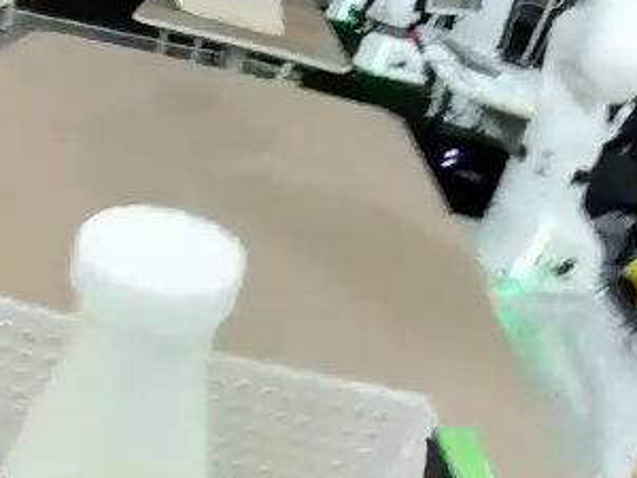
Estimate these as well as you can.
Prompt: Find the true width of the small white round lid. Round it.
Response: 5 centimeters

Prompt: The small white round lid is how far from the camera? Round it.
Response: 22 centimeters

